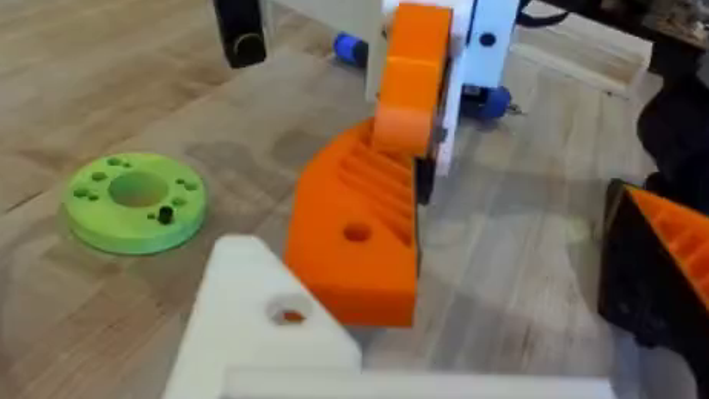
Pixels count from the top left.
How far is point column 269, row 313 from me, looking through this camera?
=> About 10.6 centimeters.
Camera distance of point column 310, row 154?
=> About 48.9 centimeters.
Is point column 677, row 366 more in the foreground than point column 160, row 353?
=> No.
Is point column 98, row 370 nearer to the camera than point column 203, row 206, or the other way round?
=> Point column 98, row 370.
